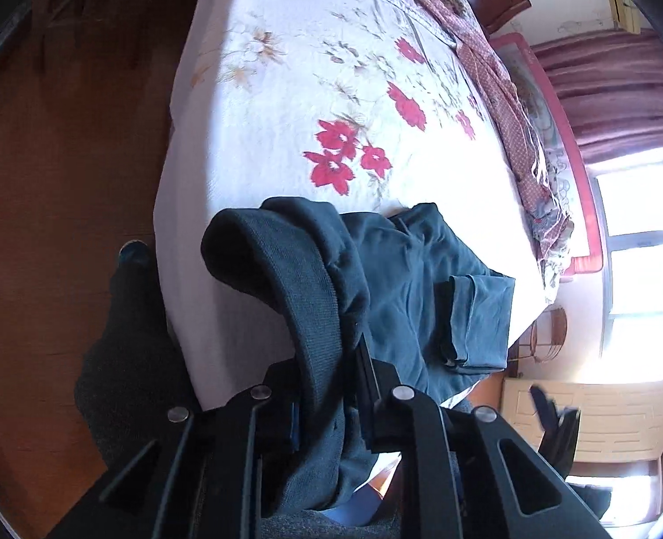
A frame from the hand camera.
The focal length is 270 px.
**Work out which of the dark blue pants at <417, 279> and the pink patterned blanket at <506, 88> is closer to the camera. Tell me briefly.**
The dark blue pants, I think.

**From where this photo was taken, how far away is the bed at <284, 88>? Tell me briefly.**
Around 0.23 m.

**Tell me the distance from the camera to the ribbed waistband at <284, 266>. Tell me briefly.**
Around 0.09 m.

